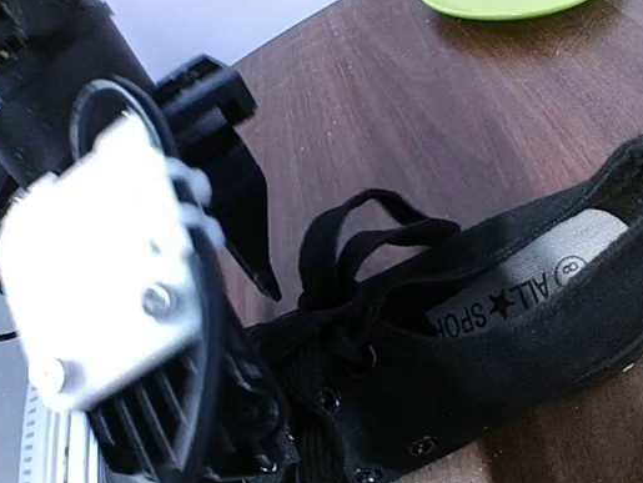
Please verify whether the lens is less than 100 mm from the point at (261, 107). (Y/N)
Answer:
N
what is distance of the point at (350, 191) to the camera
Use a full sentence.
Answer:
The distance from the camera to the point at (350, 191) is 227 mm.
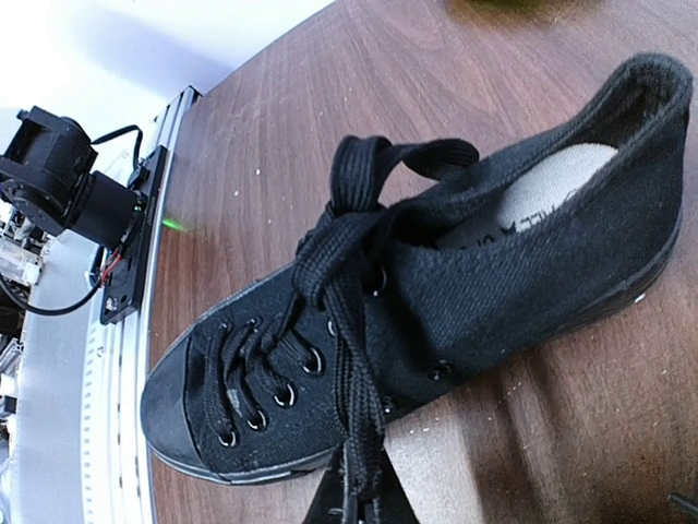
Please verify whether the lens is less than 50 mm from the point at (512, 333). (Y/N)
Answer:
N
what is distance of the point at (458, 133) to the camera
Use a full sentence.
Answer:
The distance from the camera to the point at (458, 133) is 176 mm.
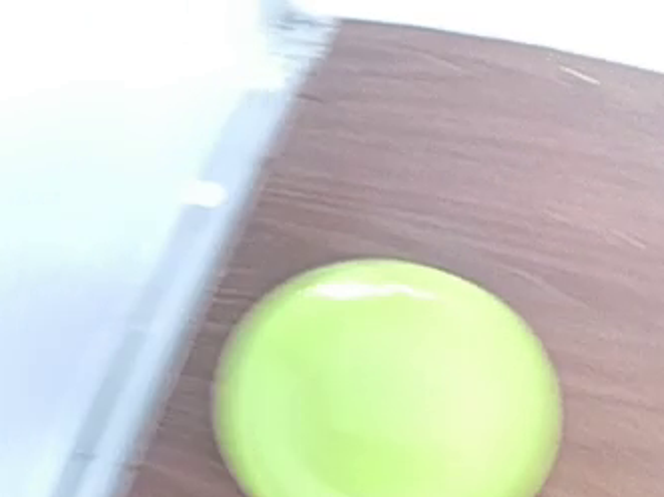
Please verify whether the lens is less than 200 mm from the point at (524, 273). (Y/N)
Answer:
N
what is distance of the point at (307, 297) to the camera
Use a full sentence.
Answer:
The distance from the camera to the point at (307, 297) is 344 mm.
